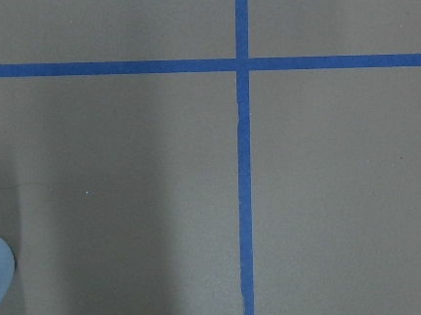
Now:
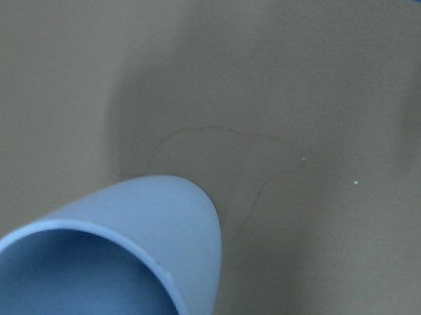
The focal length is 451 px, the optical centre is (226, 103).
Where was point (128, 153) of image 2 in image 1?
out of view
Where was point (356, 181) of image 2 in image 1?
[88, 191]
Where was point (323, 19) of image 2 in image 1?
[33, 102]
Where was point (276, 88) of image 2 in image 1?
[21, 152]
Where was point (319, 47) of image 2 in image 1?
[37, 119]
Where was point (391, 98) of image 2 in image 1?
[89, 134]
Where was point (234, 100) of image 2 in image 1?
out of view
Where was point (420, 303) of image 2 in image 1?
[155, 251]
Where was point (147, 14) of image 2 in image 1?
out of view
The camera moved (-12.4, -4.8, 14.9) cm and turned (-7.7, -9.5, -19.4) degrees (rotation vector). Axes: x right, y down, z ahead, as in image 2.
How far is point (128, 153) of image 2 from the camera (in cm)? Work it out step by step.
Same point in image 1: out of view, so can't triangulate
Depth ~ 24.7 cm
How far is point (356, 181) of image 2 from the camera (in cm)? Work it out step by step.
Same point in image 1: (88, 191)
Lens distortion: small
With the camera's turn undone = (88, 191) rotated by (7.7, 9.5, 19.4) degrees = (156, 92)
Parallax in x = 156 - 356 = -200 px
Pixels from centre = 156 - 226 = -70 px
Depth = (focal length * move right - pixels from centre * move ahead) / parallax = (451 * (-12.4) - (-70) * 14.9) / (-200) = (-5592.4 - (-1043)) / (-200) = -4549.4 / (-200) = 22.7 cm
